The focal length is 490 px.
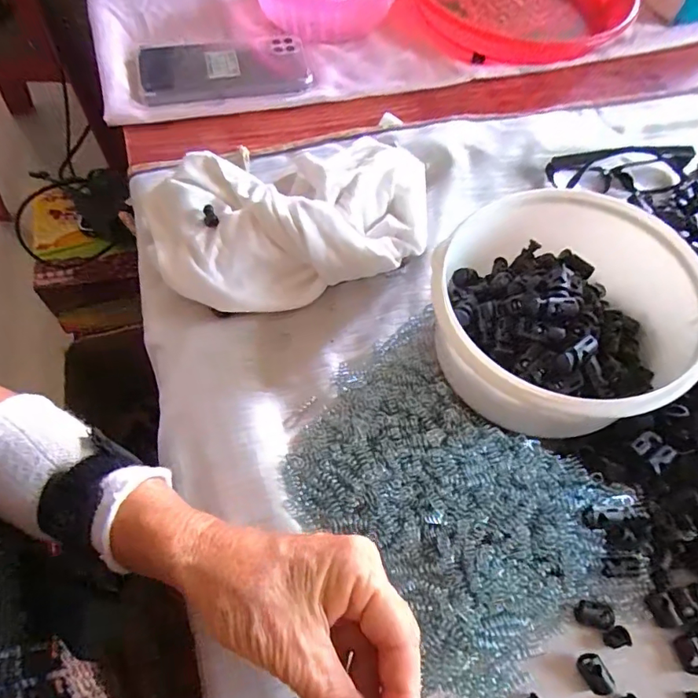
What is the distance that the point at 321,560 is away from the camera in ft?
0.659

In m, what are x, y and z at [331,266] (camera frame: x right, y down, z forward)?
(-0.014, -0.058, 0.369)

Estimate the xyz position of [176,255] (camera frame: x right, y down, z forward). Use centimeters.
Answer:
(-13.1, -6.7, 37.7)

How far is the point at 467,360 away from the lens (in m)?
0.288

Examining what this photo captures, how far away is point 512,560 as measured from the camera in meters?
0.278

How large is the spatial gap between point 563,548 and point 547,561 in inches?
0.49

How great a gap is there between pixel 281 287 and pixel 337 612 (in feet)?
0.807

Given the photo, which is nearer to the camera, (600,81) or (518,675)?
(518,675)

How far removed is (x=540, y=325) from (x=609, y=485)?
0.109m

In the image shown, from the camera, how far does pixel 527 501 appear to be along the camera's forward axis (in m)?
0.288

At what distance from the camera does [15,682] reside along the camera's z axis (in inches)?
8.81

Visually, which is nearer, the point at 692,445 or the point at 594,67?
the point at 692,445

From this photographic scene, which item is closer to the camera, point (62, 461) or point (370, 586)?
point (370, 586)

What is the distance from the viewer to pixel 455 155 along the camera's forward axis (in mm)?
458

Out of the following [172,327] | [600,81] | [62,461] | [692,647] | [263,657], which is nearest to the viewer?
[263,657]

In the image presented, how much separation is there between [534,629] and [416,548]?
81 mm

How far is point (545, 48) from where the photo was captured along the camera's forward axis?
0.613m

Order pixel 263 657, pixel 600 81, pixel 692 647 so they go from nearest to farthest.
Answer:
pixel 263 657 → pixel 692 647 → pixel 600 81

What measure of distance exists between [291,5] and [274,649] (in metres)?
0.698

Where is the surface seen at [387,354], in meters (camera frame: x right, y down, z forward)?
(0.028, 0.007, 0.369)

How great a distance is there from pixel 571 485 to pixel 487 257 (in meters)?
0.178

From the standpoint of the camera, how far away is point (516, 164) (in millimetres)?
478

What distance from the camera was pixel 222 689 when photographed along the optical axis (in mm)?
249
